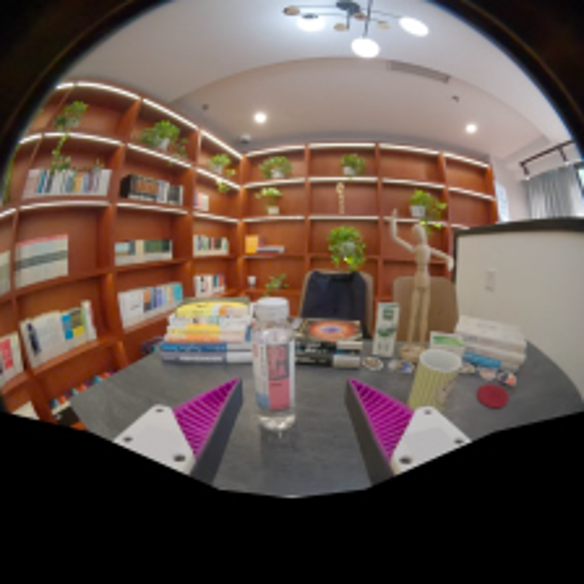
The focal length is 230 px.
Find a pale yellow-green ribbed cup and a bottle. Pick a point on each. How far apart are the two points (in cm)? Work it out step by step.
Pale yellow-green ribbed cup: pixel (436, 371), depth ≈ 26.6 cm
Bottle: pixel (272, 335), depth ≈ 25.6 cm
Difference across the image ≈ 24.0 cm
Depth difference = 26.6 - 25.6 = 1.0 cm
Distance = sqrt(difference across the image^2 + depth difference^2) = sqrt(24.0^2 + 1.0^2) = 24.0 cm
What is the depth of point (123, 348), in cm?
122.3
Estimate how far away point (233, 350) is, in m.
0.508
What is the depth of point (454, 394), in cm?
32.0
